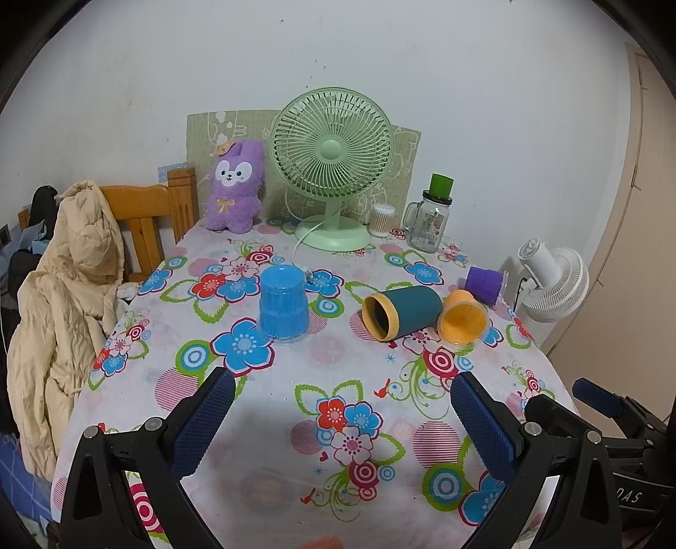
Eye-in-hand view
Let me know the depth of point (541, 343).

Point (541, 343) appears at a camera distance of 112.1cm.

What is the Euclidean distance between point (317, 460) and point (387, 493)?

In the real scene, point (317, 460) and point (387, 493) are separated by 7.4cm, point to point.

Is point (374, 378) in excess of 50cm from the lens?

no

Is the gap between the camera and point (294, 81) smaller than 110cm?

yes

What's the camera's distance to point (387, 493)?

The z-distance from the camera to point (387, 493) is 18.6cm.

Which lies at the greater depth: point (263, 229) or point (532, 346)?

When point (263, 229) and point (532, 346) are compared by camera distance, the farther is point (263, 229).

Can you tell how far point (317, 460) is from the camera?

Point (317, 460) sits 20.9cm from the camera.

